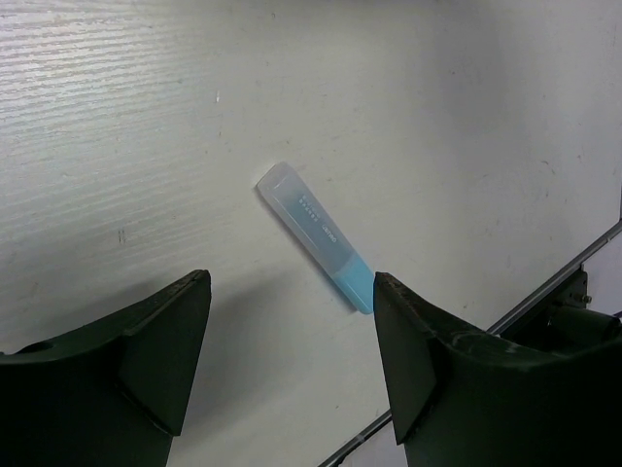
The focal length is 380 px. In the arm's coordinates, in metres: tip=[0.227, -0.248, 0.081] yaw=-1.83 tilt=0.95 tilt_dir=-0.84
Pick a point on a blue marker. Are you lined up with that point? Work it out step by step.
Blue marker: at (284, 190)
Where the gripper would land if lowered straight down: (217, 255)
Offset right in the picture ≈ 0.035 m
Offset up in the picture ≈ 0.034 m
Picture right, in the arm's axes = (cos(yaw), sin(yaw)) = (cos(-1.83), sin(-1.83)) = (-0.256, -0.967)
Picture up, in the arm's axes = (-sin(yaw), cos(yaw)) = (0.967, -0.256)
Move = offset right × picture right + offset up × picture up = 0.035 × (-0.256, -0.967) + 0.034 × (0.967, -0.256) = (0.024, -0.043) m
Target = tip + move = (0.227, -0.248) + (0.024, -0.043) = (0.251, -0.291) m
Length of the move = √(0.024² + (-0.043)²) = 0.049 m
Lined up (within 0.02 m)? 0.049 ≥ 0.02, so no
